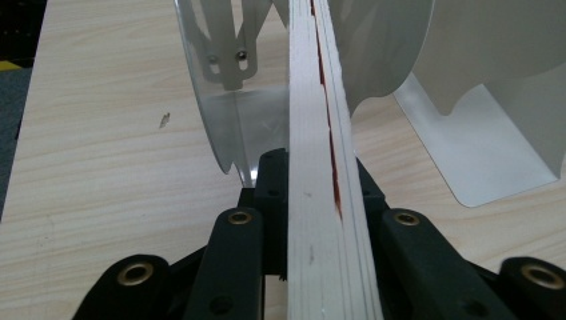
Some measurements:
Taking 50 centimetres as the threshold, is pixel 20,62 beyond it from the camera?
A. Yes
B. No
A
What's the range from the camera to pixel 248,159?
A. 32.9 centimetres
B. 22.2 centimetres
B
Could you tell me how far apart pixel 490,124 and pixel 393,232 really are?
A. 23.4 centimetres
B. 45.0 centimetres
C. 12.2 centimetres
A
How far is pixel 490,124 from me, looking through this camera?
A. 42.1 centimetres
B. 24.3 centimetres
B
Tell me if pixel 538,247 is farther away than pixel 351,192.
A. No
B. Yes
B
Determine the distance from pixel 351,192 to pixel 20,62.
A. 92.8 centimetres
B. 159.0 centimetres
B
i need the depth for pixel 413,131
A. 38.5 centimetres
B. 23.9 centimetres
B
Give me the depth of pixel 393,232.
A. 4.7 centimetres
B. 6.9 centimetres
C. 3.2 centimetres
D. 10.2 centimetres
B
